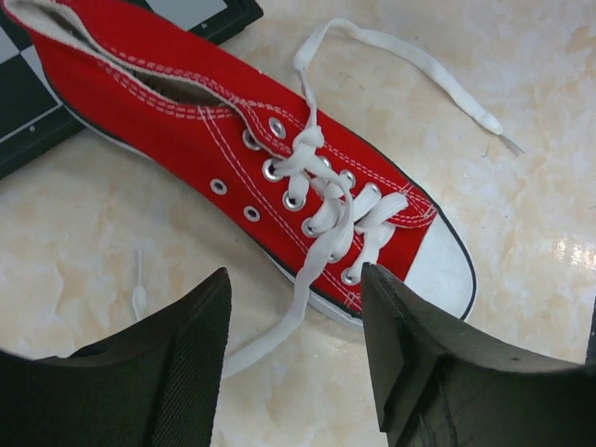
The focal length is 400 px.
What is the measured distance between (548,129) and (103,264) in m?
0.293

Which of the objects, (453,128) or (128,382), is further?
(453,128)

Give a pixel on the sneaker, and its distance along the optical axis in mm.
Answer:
(180, 103), 158 mm

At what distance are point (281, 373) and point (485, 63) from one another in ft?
0.788

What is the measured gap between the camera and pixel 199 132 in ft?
0.526

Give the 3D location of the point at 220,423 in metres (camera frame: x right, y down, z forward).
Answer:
(-0.042, 0.107, 0.214)

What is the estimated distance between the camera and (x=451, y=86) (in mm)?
261

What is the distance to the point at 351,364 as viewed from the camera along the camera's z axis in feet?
0.748

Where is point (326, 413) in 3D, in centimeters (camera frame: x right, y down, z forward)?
(1.6, 10.5, 22.2)

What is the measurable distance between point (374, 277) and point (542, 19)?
0.269 meters

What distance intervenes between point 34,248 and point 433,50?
0.888 ft

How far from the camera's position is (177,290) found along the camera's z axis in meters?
0.222

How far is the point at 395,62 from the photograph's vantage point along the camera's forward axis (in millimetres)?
262

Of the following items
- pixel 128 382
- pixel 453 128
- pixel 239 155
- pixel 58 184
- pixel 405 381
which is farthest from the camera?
pixel 453 128

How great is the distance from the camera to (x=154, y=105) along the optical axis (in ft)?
0.516

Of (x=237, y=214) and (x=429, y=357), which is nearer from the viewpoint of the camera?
(x=429, y=357)

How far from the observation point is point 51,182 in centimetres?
22.3

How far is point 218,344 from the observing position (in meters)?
0.117
